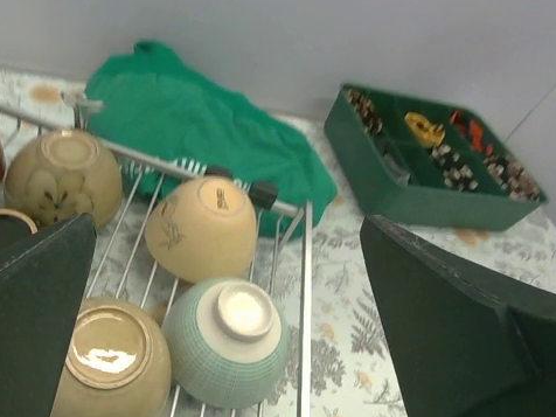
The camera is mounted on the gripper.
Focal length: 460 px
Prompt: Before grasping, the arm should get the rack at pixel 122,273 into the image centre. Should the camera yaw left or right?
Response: left

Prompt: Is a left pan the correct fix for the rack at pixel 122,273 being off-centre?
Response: yes

